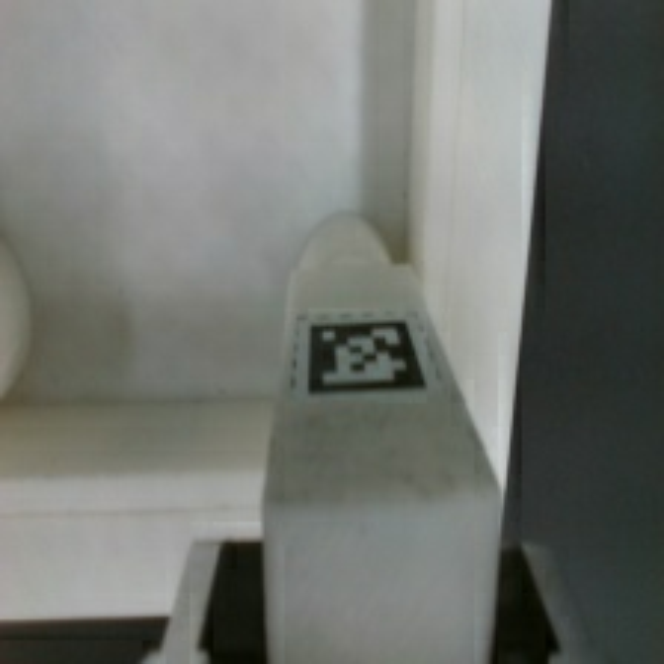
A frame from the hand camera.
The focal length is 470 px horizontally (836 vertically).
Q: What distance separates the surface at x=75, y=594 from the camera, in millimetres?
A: Roughly 144 millimetres
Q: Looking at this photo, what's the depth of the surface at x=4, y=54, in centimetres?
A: Roughly 13.6 centimetres
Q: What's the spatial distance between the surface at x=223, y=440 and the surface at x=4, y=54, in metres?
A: Roughly 0.090 metres
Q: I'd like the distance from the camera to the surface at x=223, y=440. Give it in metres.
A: Roughly 0.148 metres
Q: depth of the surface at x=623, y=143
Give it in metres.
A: Roughly 0.150 metres
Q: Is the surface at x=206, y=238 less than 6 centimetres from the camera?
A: No
